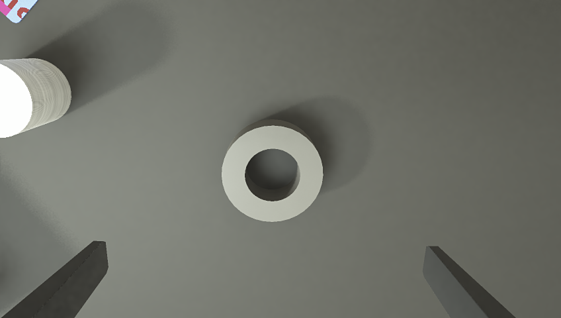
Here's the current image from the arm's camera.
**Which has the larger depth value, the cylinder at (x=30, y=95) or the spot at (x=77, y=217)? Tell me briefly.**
The spot at (x=77, y=217) is the more distant one.

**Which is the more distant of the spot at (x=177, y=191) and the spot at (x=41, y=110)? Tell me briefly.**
The spot at (x=177, y=191) lies farther out.

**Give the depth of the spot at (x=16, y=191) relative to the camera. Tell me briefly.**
It's about 23.2 centimetres away.

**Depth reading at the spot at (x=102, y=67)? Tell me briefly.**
Somewhere near 21.4 centimetres.

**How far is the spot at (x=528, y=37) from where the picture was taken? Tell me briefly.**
22.0 centimetres.

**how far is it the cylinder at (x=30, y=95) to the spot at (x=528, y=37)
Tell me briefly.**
Straight line: 26.9 centimetres.

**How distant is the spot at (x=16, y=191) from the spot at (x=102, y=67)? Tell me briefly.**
They're about 9.7 centimetres apart.

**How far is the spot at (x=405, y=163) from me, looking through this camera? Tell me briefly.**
Its depth is about 23.9 centimetres.

